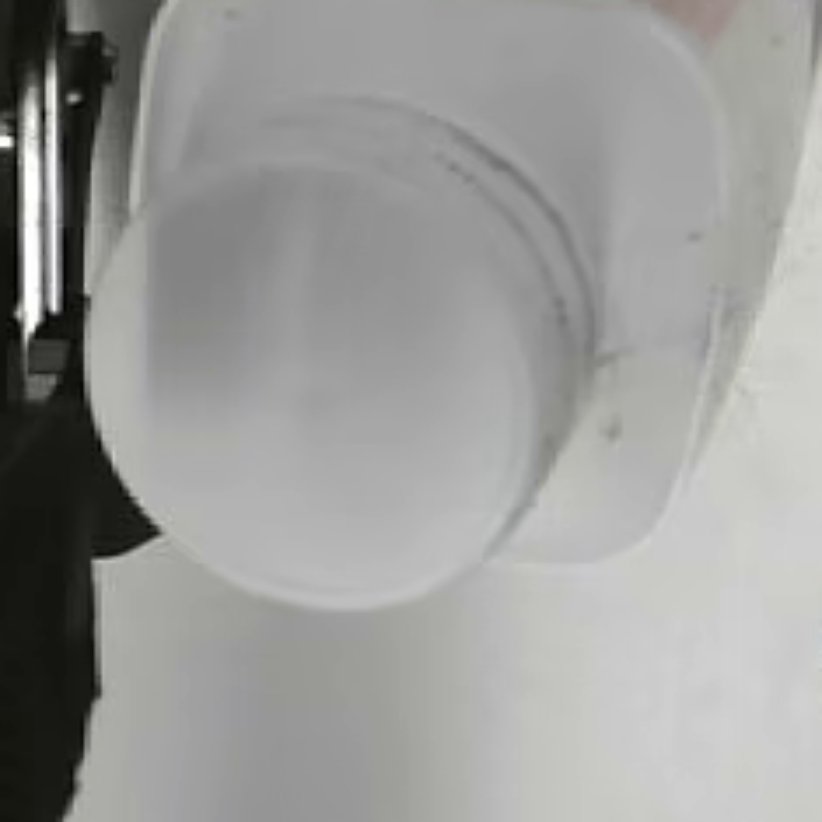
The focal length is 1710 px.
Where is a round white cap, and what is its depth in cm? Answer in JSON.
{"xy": [337, 330], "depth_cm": 13.0}
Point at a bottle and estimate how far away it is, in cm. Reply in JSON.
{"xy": [438, 264], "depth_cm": 12.8}
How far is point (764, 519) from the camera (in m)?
0.268
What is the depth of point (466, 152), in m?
0.137
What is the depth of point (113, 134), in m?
0.275
